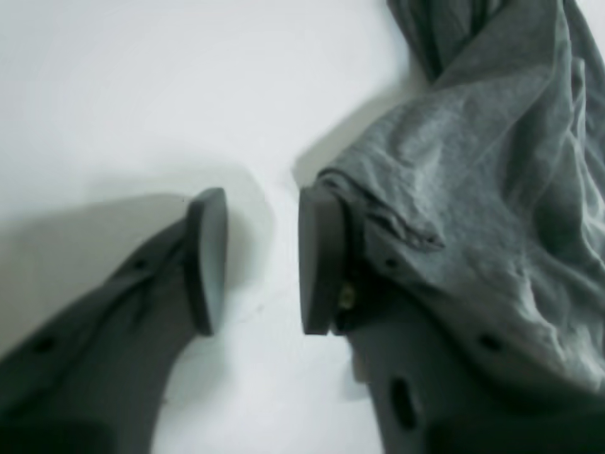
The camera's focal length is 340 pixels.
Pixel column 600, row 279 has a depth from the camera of 21.8 cm.
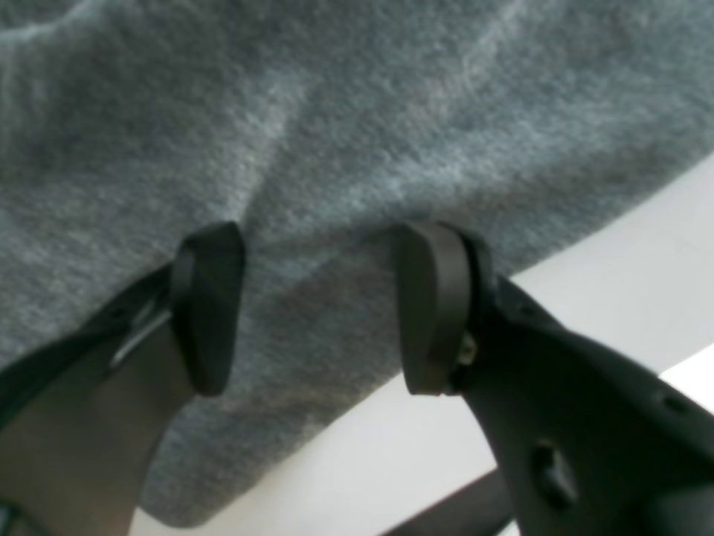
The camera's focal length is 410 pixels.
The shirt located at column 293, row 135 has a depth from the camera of 10.5 cm.
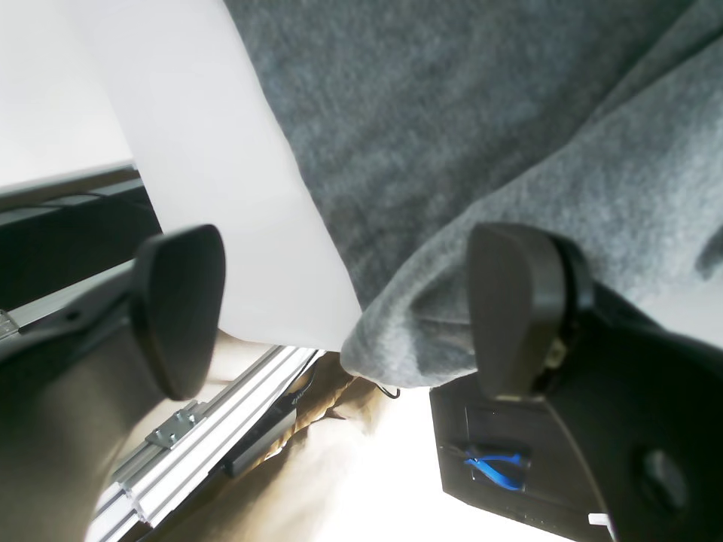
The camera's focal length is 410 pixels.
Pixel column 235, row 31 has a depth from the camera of 19.4 cm.
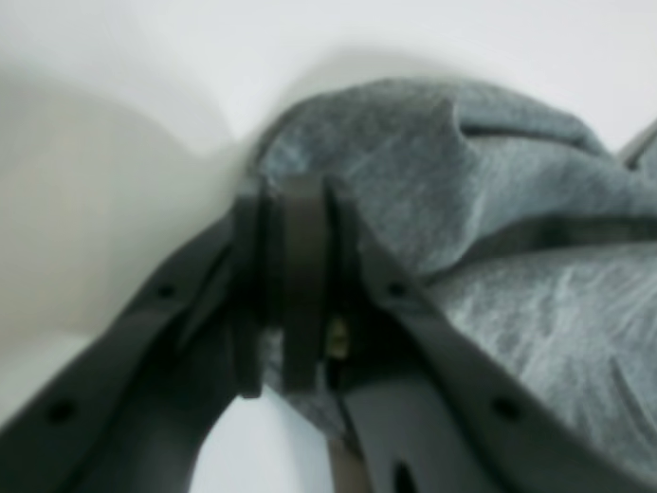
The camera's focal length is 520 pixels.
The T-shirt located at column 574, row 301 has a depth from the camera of 18.0 cm.
